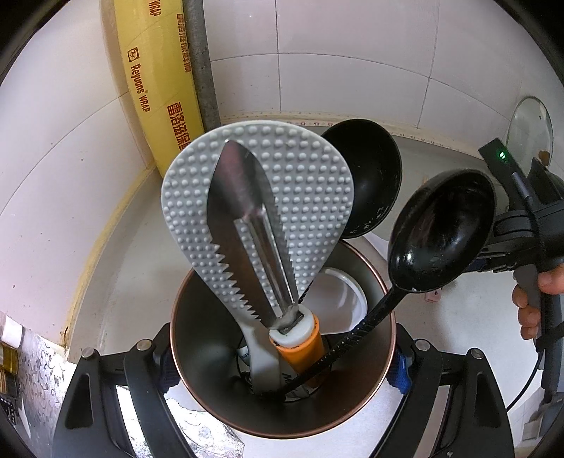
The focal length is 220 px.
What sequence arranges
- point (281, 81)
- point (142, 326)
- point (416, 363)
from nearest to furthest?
point (416, 363) → point (142, 326) → point (281, 81)

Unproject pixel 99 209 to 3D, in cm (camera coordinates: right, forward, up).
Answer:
(-25.4, 21.9, 4.5)

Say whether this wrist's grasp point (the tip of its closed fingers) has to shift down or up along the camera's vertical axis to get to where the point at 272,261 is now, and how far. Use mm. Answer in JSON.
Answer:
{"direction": "up", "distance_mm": 29}

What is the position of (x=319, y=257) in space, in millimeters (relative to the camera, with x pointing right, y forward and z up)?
(12, 71, -5)

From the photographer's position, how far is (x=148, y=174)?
0.32 meters

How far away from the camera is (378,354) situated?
3.08 inches

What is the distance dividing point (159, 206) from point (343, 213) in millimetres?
347

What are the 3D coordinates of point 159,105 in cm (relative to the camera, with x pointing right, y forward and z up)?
(-15.8, 20.7, 17.6)

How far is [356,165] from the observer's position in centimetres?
8.1

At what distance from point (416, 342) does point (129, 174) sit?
0.40 meters

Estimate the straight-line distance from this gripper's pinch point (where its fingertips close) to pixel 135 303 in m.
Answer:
0.21

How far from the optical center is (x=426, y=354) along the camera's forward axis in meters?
0.06

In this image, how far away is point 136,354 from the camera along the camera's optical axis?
0.203 ft

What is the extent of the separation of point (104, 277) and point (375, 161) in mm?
329

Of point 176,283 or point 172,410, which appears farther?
point 176,283

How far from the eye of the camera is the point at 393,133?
36.8 centimetres

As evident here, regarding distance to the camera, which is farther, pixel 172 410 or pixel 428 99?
pixel 428 99

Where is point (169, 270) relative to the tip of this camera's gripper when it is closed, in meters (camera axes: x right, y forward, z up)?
(-0.145, 0.119, -0.003)

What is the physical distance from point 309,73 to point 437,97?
0.27 metres

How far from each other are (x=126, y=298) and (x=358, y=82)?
1.681 ft

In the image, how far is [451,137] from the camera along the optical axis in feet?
1.14

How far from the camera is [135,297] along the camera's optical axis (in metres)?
0.23

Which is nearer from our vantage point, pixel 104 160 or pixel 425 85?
pixel 104 160

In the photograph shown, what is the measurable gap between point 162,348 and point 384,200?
11.0 cm

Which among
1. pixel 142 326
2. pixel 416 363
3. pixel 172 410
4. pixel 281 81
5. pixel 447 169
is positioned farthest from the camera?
pixel 447 169

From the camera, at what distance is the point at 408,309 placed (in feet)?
0.69

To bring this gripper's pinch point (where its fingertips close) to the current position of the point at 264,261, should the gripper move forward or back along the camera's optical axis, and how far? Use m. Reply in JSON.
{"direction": "back", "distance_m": 0.067}
